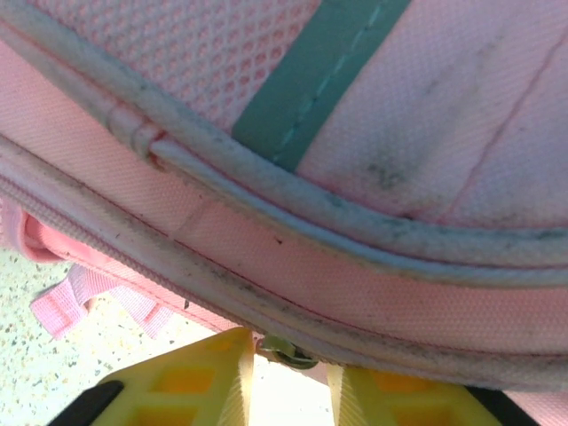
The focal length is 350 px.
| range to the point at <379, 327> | 6 cm |
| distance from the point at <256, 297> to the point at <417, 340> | 3 cm |
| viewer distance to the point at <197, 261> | 7 cm |
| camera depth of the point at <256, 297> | 7 cm |
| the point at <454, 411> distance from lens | 6 cm |
